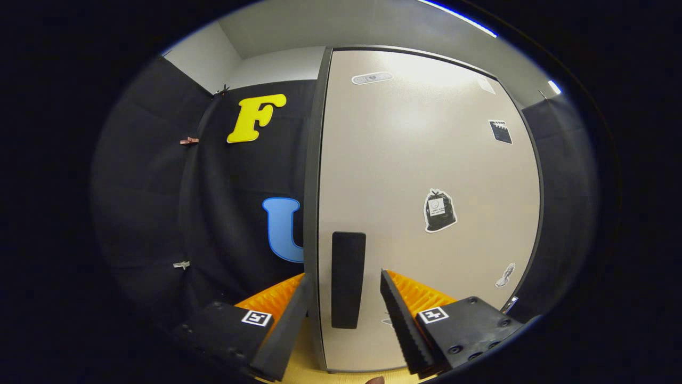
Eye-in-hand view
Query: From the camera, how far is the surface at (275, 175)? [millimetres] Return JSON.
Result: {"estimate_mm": 666}
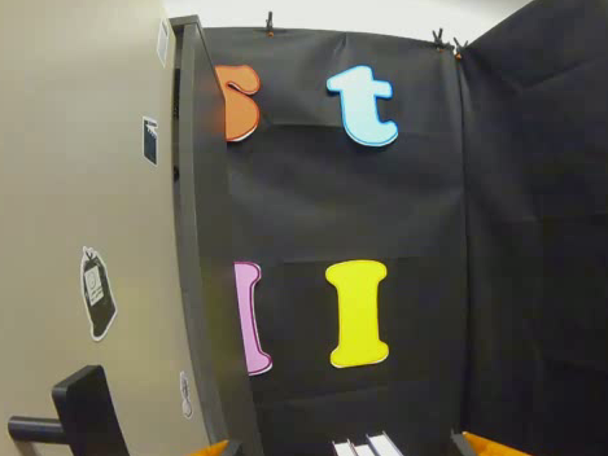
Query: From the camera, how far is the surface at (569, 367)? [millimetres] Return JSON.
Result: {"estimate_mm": 686}
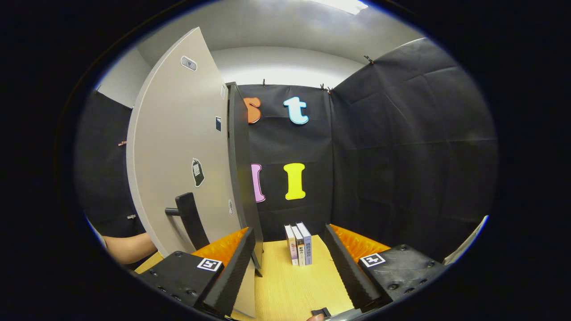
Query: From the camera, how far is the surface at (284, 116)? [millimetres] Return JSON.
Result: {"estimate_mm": 1029}
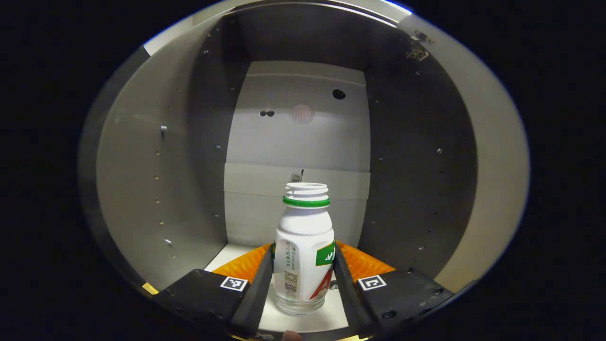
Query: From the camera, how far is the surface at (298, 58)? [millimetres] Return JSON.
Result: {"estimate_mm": 334}
